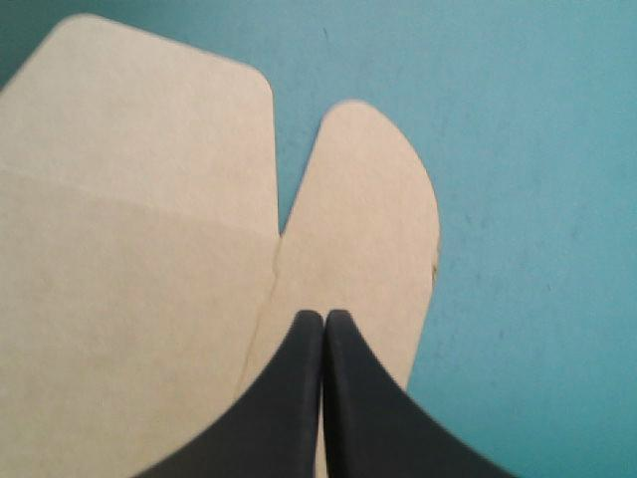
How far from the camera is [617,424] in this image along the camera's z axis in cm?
32.2

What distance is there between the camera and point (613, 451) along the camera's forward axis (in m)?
0.321

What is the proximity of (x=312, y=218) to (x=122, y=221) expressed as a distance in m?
0.113

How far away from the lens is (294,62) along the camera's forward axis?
311 millimetres

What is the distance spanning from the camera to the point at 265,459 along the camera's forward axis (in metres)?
0.062

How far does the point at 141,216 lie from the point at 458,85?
8.52 inches

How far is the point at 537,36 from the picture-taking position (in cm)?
33.0

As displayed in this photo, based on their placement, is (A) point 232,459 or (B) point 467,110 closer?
(A) point 232,459

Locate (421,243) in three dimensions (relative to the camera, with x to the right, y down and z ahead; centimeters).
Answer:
(6.7, 1.8, 31.4)

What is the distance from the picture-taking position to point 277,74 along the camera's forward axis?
0.309 m

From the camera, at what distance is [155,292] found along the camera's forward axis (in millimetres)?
294

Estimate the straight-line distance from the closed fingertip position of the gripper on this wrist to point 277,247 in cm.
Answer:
18.3

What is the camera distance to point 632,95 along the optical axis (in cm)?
33.5

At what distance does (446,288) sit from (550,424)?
110mm

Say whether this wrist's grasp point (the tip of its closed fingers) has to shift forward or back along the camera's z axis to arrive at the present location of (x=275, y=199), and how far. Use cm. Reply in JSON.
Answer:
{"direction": "forward", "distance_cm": 18.2}

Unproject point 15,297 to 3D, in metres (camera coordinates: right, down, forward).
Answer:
(-0.172, 0.047, 0.283)

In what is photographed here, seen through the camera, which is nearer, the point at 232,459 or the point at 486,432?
the point at 232,459

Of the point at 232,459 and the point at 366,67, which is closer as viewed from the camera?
the point at 232,459

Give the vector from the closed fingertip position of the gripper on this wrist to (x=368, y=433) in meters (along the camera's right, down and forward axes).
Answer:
(0.006, -0.001, -0.052)

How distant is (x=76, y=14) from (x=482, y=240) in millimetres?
286

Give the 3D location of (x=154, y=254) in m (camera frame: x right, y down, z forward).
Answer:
(-0.097, 0.023, 0.295)

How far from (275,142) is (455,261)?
13.7 cm

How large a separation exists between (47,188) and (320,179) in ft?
0.527

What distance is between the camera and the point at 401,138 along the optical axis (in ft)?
1.038

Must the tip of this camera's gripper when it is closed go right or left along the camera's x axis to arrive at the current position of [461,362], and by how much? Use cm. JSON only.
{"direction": "right", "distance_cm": 9.0}
